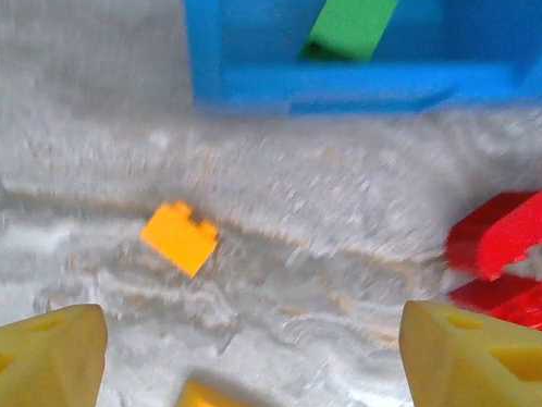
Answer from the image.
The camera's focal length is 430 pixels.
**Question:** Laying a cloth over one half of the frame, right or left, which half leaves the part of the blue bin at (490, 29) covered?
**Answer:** right

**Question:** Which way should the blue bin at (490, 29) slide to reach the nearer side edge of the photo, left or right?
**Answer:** right

